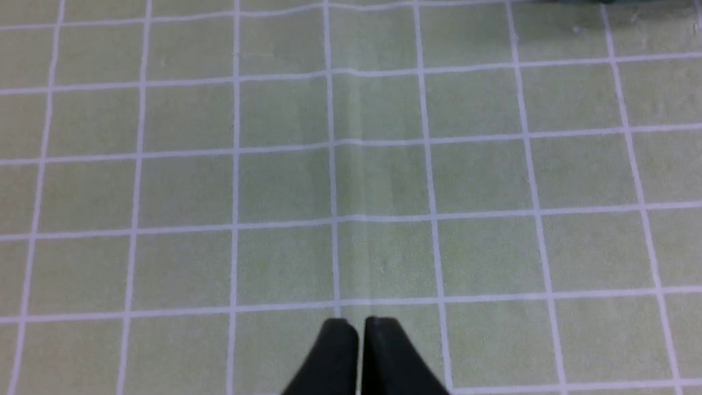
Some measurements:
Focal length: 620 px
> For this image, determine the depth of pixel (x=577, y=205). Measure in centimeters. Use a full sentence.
The estimated depth of pixel (x=577, y=205) from the camera is 28.8 cm.
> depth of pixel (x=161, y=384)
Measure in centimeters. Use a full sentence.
The camera is separated from pixel (x=161, y=384) by 26.9 cm.
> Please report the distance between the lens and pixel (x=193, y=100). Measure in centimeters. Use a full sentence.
From the lens, pixel (x=193, y=100) is about 31.4 cm away.
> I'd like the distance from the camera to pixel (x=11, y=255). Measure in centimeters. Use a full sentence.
The camera is separated from pixel (x=11, y=255) by 29.1 cm.
